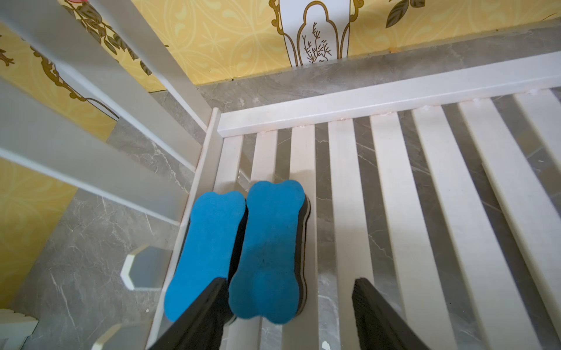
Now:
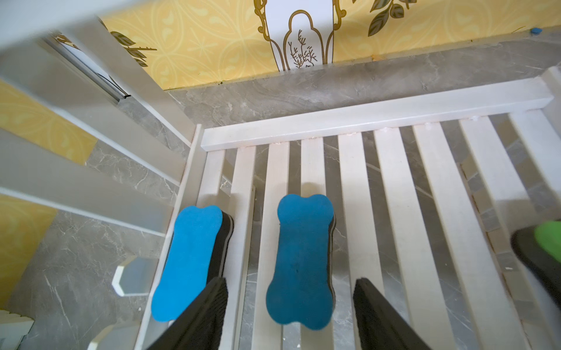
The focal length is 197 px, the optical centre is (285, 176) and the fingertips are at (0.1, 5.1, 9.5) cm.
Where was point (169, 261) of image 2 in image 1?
[184, 252]
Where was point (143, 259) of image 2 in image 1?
[155, 249]
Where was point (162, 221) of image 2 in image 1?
[177, 208]
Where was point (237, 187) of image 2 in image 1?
[258, 175]
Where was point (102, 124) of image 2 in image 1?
[114, 90]
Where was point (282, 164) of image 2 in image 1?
[308, 150]
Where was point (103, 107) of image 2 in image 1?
[116, 73]
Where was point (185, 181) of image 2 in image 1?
[201, 166]
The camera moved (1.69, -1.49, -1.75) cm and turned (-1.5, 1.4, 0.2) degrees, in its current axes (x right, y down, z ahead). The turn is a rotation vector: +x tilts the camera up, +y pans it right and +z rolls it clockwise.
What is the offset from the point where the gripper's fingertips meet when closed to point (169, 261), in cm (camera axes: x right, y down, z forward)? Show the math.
Match in image 1: (184, 252)
Lens distortion: small, but non-square pixels can throw off triangulation
Estimated depth ≈ 13.8 cm
Right of the camera ≈ -8.2 cm
Down from the camera ≈ 5.5 cm
From the fingertips = (right, down, depth) − fingertips = (-8.2, 5.5, 13.8) − (0.1, 5.1, 9.5) = (-8.3, 0.4, 4.3) cm
Between the fingers? no
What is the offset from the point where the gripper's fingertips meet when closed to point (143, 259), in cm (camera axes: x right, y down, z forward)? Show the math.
Match in image 1: (155, 249)
Lens distortion: small
Corrected for the turn = (155, 249) rotated by (1.5, -1.4, -0.2) degrees = (149, 245)
Parallax in y = 245 − 259 = -14 px
Pixels from centre = 245 − 176 = 69 px
Depth = (focal length × move down − pixels from centre × move ahead) ÷ parallax = (197 × (-1.49) − 69 × (-1.75)) ÷ (-14) = (-293.53 − (-120.75)) ÷ (-14) = -172.78 ÷ (-14) = 12.3 cm
Right of the camera ≈ -8.9 cm
Down from the camera ≈ 4.9 cm
From the fingertips = (right, down, depth) − fingertips = (-8.9, 4.9, 12.3) − (0.1, 5.1, 9.5) = (-9.0, -0.2, 2.8) cm
Between the fingers? no
